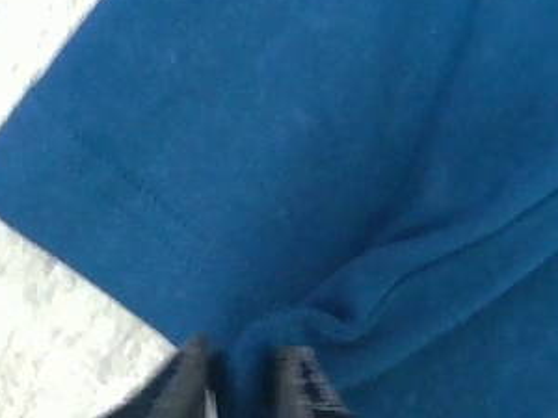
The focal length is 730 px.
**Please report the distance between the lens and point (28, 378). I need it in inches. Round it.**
7 in

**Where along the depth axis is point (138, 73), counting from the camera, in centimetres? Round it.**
16 cm

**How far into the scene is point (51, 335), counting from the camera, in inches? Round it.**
7 in

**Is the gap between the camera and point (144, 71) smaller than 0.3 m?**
Yes

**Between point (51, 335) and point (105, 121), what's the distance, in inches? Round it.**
2 in

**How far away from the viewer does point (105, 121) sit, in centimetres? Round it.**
17 cm

